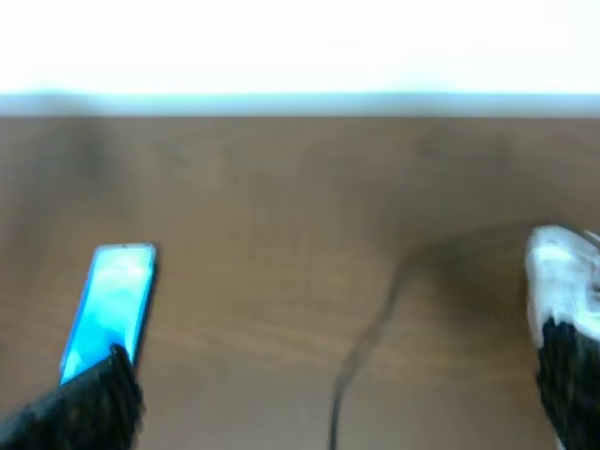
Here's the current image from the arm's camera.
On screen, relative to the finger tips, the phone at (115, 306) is higher.
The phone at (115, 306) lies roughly 39.5 cm from the fingertips.
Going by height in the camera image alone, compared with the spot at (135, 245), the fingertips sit lower.
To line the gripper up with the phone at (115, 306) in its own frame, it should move 21.9 cm to the left and 18.3 cm down.
